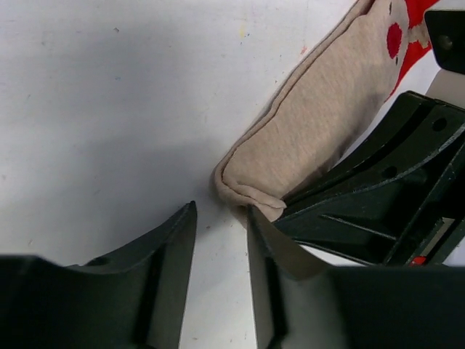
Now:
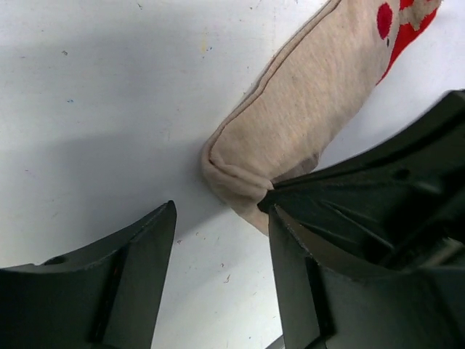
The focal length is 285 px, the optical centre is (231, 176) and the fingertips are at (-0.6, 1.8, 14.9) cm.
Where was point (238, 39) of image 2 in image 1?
[273, 27]
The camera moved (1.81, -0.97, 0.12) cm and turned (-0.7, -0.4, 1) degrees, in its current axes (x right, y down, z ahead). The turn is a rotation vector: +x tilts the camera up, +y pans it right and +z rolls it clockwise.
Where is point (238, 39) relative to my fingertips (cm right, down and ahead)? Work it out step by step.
Match in image 1: (273, 27)
Lens distortion: small
Corrected for the turn = (273, 27) rotated by (0.7, 0.4, -1) degrees = (273, 22)
Disparity in x = 273 - 238 = 35 px
Pixels from centre = 273 - 231 = 42 px
Depth = (focal length * move right - pixels from centre * move ahead) / disparity = (285 * 1.81 - 42 * 0.12) / 35 = (515.85 - 5.04) / 35 = 510.81 / 35 = 14.6 cm
Right of the camera = (x - centre x) * depth / focal length = (238 - 231) * 14.6 / 285 = 0.4 cm
Down from the camera = (y - centre y) * depth / focal length = (39 - 176) * 14.6 / 285 = -7.0 cm
Offset = (right, down, depth) - fingertips = (0.4, -7.0, 14.6) - (-0.6, 1.8, 14.9) = (1.0, -8.8, -0.3) cm
Is that point where the fingertips would close? no
